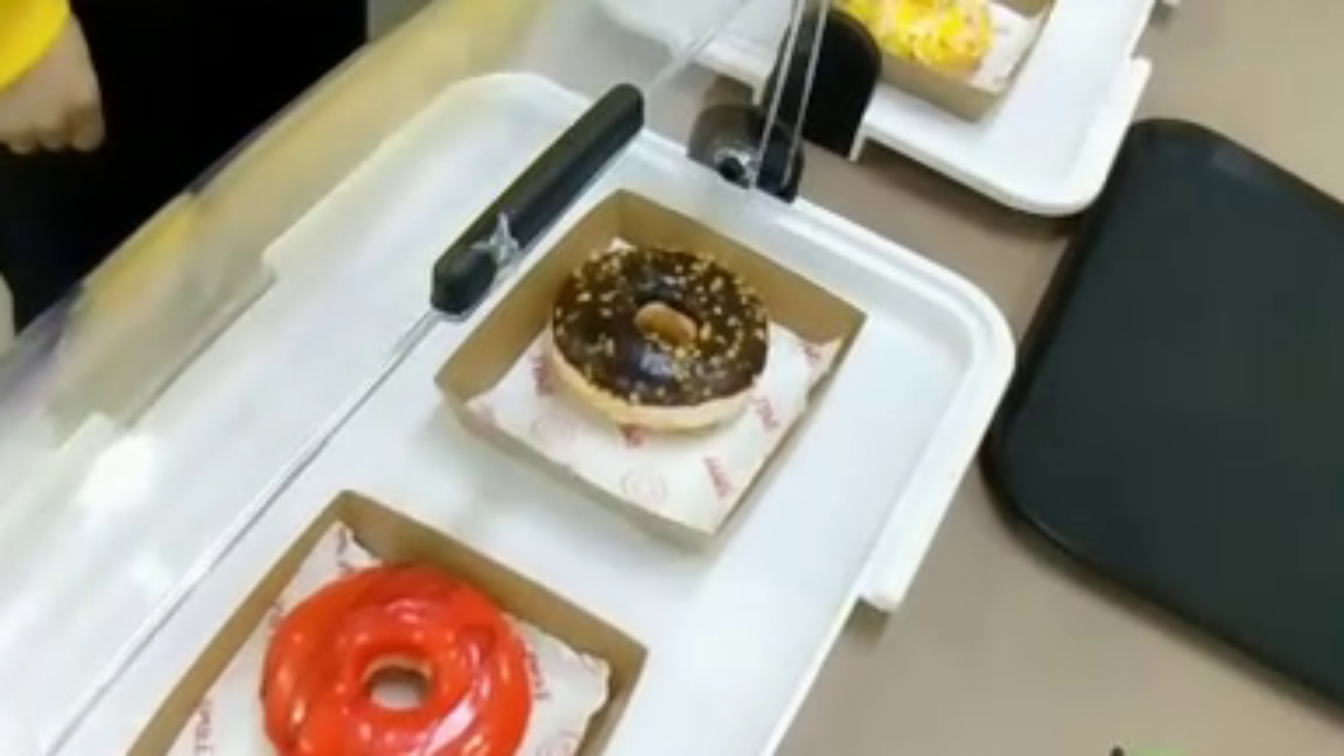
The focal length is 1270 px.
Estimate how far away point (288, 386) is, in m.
0.302
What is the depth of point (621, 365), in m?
0.511
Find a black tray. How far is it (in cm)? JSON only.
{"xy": [1244, 414], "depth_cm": 59.2}
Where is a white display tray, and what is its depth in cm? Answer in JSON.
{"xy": [1044, 152], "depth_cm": 67.6}
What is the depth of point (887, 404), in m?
0.553
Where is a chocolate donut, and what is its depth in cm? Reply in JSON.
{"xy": [652, 327], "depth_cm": 53.0}
